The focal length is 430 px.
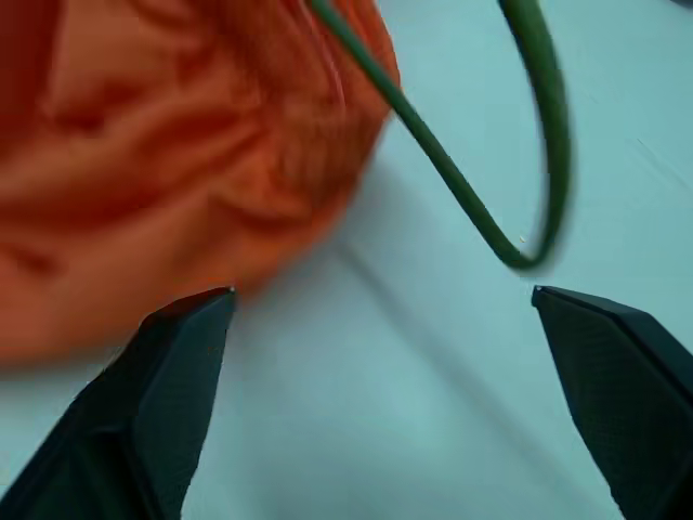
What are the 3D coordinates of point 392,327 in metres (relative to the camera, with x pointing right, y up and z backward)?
(0.022, -0.029, -0.182)

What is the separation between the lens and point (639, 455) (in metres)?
0.068

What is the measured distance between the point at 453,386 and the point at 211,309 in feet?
0.390

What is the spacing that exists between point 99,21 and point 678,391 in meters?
0.208

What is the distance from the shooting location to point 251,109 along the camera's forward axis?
167 millimetres

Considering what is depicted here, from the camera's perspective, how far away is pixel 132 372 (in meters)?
0.064

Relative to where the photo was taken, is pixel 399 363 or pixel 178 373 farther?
pixel 399 363

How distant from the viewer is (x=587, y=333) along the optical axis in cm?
8.2

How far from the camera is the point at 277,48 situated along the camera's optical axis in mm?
159

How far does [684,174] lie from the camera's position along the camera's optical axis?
11.57 inches

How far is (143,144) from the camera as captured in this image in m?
0.153

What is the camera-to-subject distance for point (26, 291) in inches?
5.32

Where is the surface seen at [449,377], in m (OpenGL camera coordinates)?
(0.044, -0.048, -0.174)

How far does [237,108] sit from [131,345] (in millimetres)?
123

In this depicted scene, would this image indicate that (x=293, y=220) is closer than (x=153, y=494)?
No

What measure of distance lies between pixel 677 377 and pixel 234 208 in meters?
0.126

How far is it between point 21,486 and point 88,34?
16.7cm

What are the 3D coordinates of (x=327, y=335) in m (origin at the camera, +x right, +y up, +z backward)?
(-0.006, -0.030, -0.172)

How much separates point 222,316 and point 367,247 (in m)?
0.111

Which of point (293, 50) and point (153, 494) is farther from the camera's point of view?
point (293, 50)

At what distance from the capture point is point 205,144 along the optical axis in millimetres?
160
